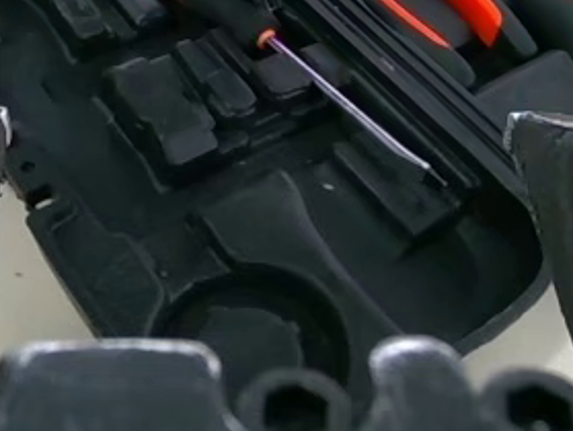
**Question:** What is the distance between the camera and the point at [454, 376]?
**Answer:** 2.1 in.

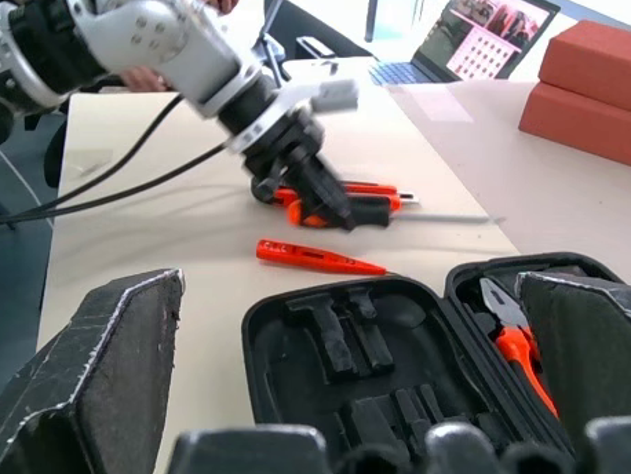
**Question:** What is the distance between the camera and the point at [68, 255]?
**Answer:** 16.7 in.

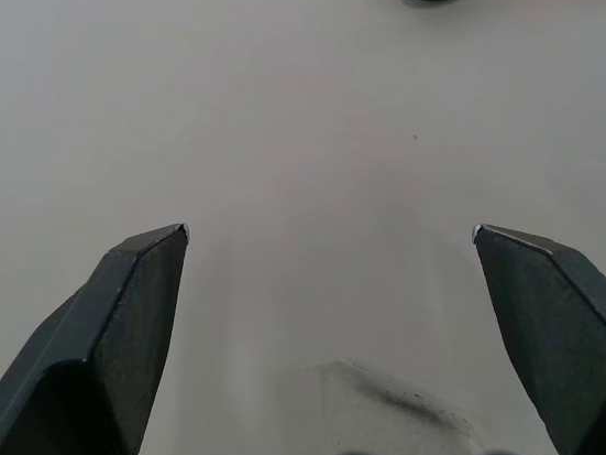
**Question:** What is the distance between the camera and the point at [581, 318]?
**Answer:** 2.6 in.

